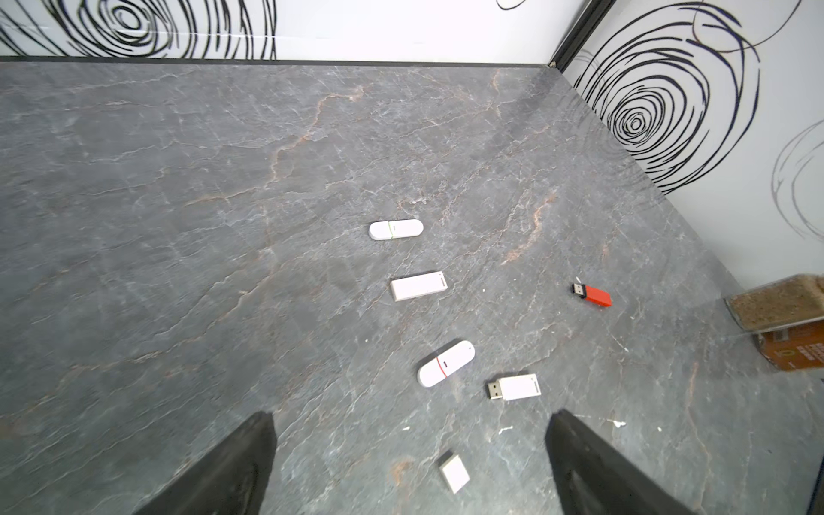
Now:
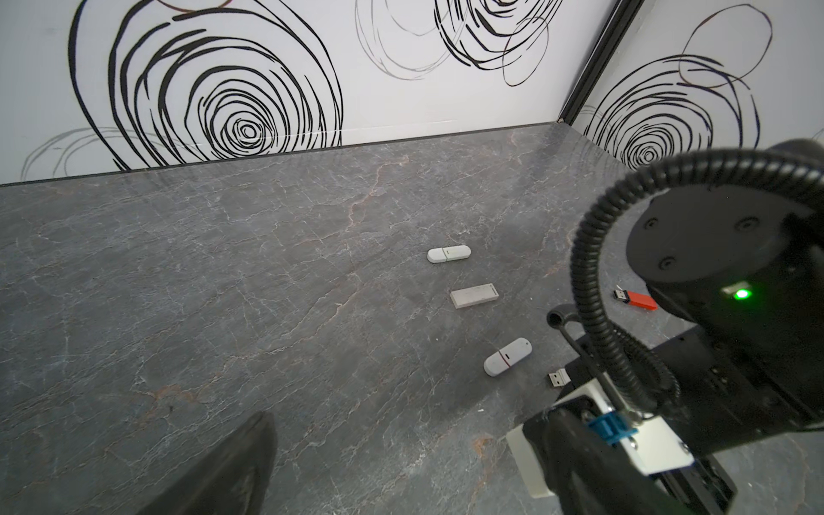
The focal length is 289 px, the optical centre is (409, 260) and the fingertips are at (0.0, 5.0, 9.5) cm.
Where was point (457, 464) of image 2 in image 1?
[369, 495]
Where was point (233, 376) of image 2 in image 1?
[74, 394]
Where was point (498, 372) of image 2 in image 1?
[432, 383]
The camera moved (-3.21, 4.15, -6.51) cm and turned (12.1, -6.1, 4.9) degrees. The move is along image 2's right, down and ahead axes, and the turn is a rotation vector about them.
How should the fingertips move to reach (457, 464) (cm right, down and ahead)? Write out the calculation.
Same point in image 1: (369, 495)
Lens distortion: small
Corrected for the turn = (369, 495) rotated by (-12.1, 6.1, -4.9) degrees = (422, 619)
Parallax in y = 619 - 464 = 155 px
Pixels from centre = 619 - 260 = 359 px
Depth = (focal length × move down - pixels from centre × move ahead) / parallax = (289 × 4.15 - 359 × (-6.51)) / 155 = (1199.35 - (-2337.09)) / 155 = 3536.44 / 155 = 22.8 cm
Right of the camera ≈ 3.8 cm
Down from the camera ≈ 15.1 cm
From the fingertips = (right, down, depth) - fingertips = (3.8, 15.1, 22.8) - (0.0, 5.0, 9.5) = (3.8, 10.1, 13.3) cm
Between the fingers? no
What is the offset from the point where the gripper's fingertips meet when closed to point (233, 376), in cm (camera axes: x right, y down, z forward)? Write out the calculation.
Same point in image 1: (74, 394)
Lens distortion: small
Corrected for the turn = (74, 394) rotated by (-12.1, 6.1, -4.9) degrees = (116, 485)
Parallax in x = 116 - 233 = -117 px
Pixels from centre = 116 - 409 = -293 px
Depth = (focal length × move right - pixels from centre × move ahead) / parallax = (289 × (-3.21) - (-293) × (-6.51)) / (-117) = (-927.69 - 1907.43) / (-117) = -2835.12 / (-117) = 24.2 cm
Right of the camera ≈ -14.7 cm
Down from the camera ≈ 9.1 cm
From the fingertips = (right, down, depth) - fingertips = (-14.7, 9.1, 24.2) - (0.0, 5.0, 9.5) = (-14.7, 4.1, 14.7) cm
Between the fingers? no
